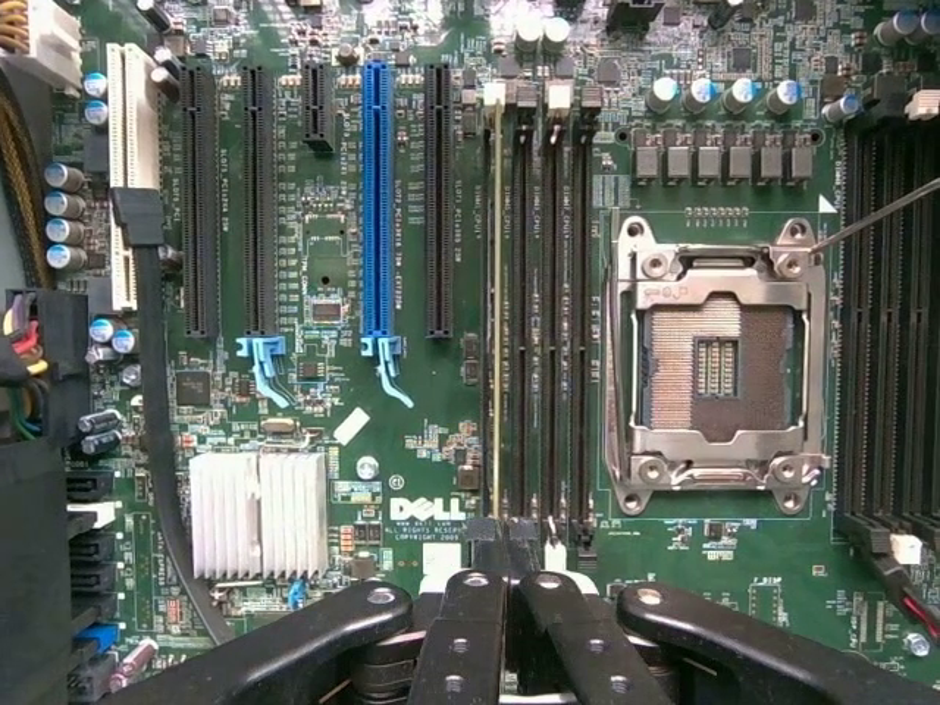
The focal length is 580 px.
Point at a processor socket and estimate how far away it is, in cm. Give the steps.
Pixel: (717, 367)
Opposite edges: (714, 248), (717, 490)
Apparent span = sqrt((717 - 714)**2 + (490 - 248)**2) = 242 px
True span ~ 8.4 cm
Distance = focal length * true span / apparent span = 580 * 8.4 / 242 = 20.1 cm
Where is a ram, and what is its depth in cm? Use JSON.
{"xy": [497, 294], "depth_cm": 17.1}
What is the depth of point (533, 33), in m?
0.192
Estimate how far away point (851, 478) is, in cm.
20.3
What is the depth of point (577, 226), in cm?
20.0
